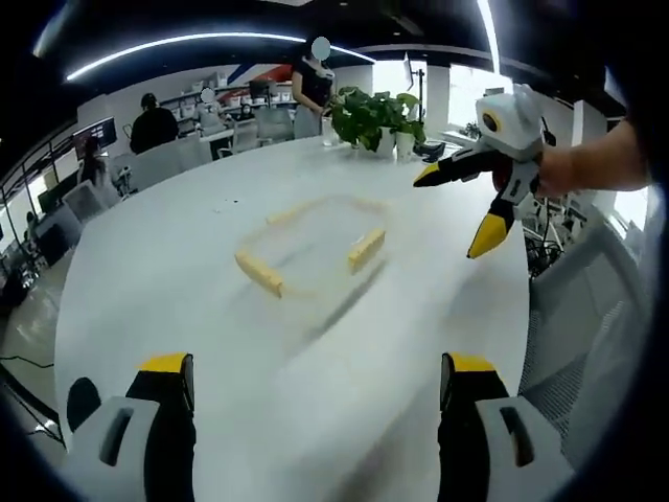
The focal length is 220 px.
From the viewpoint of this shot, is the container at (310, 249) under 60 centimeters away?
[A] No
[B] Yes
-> [B]
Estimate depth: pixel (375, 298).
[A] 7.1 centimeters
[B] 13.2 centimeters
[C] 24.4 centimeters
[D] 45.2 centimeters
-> [C]
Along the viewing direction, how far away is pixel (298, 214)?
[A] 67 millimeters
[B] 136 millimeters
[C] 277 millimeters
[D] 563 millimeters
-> [C]
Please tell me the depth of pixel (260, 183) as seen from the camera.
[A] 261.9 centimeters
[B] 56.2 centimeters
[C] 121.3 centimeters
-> [B]
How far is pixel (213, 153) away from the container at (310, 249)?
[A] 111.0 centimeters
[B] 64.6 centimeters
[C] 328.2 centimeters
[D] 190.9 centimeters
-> [C]
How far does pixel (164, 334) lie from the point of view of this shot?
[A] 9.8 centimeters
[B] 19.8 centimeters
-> [B]
